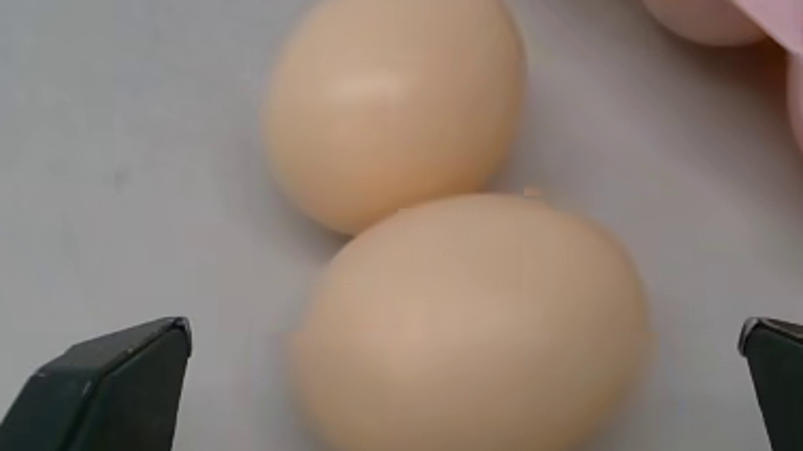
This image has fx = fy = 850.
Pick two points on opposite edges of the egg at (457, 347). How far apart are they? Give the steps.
Actual span ≈ 4.5 cm
Edge pixels: (312, 420), (628, 262)
Apparent span = √((628 - 312)² + (420 - 262)²) = 353 px
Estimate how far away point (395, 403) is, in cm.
9.8
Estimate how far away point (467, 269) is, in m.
0.099
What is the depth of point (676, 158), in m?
0.152
